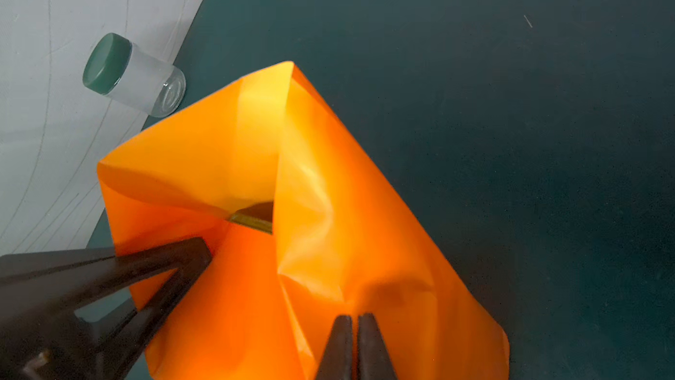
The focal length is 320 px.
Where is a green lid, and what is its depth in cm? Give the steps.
Pixel: (107, 63)
Opposite edges: (94, 91), (120, 36)
Span in the image = sqrt((120 - 94)**2 + (91 - 36)**2) = 61 px
Actual span ~ 7.9 cm
Depth = focal length * actual span / span in the image = 320 * 7.9 / 61 = 41.4 cm
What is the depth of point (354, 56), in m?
0.349
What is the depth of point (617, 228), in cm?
18.8
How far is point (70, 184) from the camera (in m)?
0.545
